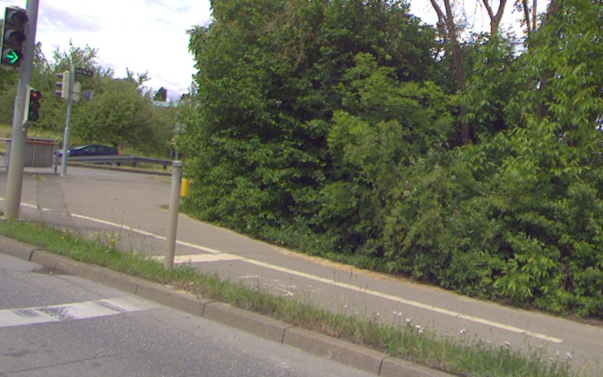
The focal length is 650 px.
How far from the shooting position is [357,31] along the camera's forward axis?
44.4 feet

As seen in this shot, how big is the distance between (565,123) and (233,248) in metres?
6.12

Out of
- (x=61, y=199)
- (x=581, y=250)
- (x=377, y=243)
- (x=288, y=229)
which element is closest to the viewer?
(x=581, y=250)

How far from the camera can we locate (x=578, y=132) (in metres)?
11.0

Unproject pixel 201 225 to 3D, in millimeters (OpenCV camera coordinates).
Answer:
(-2087, 761, 14532)

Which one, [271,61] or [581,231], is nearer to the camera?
[581,231]

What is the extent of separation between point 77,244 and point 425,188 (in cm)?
522

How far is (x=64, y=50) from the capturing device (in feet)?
176

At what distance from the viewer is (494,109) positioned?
11583 mm

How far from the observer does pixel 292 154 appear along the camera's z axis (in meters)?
13.0

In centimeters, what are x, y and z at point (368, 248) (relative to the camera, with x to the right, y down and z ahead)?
(122, 104, 1170)

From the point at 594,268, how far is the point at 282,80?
24.5ft

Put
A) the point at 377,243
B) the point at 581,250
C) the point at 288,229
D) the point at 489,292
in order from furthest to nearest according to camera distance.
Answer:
the point at 288,229, the point at 377,243, the point at 489,292, the point at 581,250

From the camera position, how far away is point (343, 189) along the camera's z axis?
11.7 m

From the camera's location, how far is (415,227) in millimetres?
10120

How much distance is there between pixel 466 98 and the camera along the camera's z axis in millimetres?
11507

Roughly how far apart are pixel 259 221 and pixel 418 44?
5931 mm

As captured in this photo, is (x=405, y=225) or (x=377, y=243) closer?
(x=405, y=225)

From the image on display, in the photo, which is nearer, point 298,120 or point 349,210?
point 349,210

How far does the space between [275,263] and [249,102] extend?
13.4ft

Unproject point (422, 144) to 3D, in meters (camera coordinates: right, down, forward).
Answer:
(2.27, -0.80, 12.01)

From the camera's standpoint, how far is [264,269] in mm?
9904

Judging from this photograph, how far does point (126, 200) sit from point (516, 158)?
10.4 m
